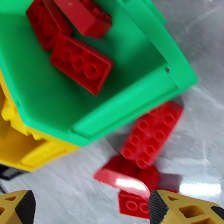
How far across, left or right, is the green bin at (172, 84) from the jaws?
right by 5.3 cm

How far does the hand need to go straight ahead to be even with the green bin at (172, 84)?
5.1 cm

In the image seen by the wrist camera, must the arm shift upward or downward to aim at the green bin at (172, 84)?
up

